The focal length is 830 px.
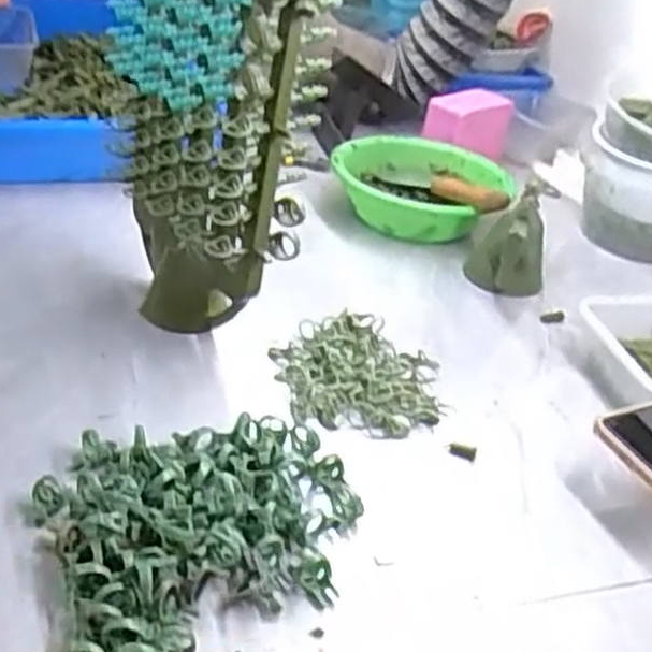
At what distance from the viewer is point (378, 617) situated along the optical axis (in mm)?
512

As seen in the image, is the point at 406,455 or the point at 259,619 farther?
the point at 406,455

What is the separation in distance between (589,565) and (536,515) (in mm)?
52

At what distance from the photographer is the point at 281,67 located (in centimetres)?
57.9

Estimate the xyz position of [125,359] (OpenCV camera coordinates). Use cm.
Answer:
(-16.7, 2.8, 67.9)

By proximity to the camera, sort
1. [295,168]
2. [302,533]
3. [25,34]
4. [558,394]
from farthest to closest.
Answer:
1. [25,34]
2. [295,168]
3. [558,394]
4. [302,533]

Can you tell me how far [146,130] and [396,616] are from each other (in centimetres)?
42.8

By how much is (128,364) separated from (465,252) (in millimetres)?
435

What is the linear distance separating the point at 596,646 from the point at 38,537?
350 millimetres

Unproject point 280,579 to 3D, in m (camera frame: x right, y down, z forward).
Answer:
(-0.028, 0.157, 0.513)

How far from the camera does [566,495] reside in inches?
25.55

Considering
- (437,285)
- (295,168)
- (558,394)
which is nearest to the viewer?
(558,394)

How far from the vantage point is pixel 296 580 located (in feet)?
1.686

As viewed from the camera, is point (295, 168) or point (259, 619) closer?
point (259, 619)

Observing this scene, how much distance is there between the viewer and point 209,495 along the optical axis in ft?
1.739

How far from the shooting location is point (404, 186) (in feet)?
3.212

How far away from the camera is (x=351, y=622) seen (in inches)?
19.86

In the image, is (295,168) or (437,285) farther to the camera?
(295,168)

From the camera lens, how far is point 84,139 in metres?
0.894

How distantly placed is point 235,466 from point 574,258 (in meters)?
0.584

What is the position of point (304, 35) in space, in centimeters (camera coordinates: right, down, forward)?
(-1.6, -19.9, 57.8)

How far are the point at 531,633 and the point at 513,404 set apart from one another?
0.783 feet

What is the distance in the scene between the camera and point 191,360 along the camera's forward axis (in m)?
0.693
